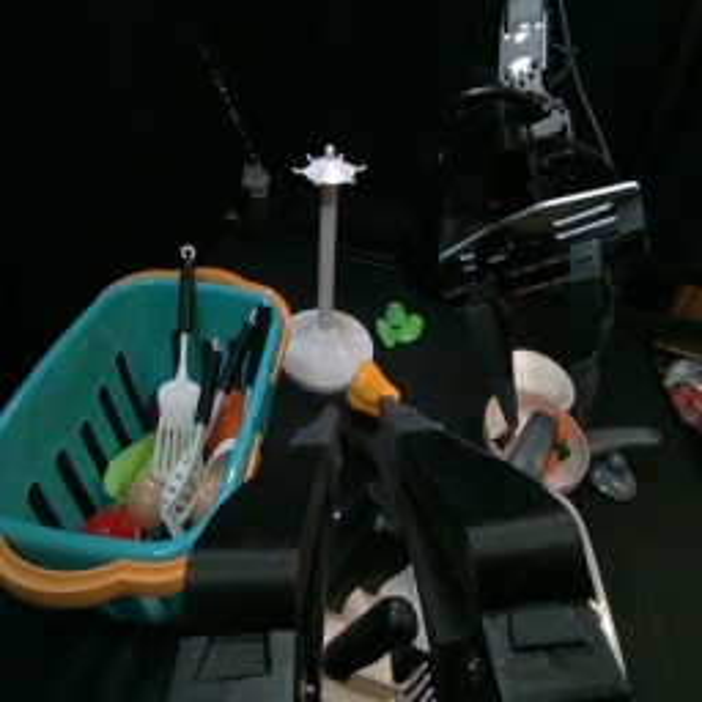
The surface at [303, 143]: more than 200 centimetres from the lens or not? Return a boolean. False
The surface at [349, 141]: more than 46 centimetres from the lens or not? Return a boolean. True
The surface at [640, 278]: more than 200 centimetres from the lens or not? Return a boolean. False
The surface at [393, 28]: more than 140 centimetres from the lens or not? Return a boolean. False
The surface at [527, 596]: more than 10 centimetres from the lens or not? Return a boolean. False
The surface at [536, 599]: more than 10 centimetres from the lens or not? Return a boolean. False
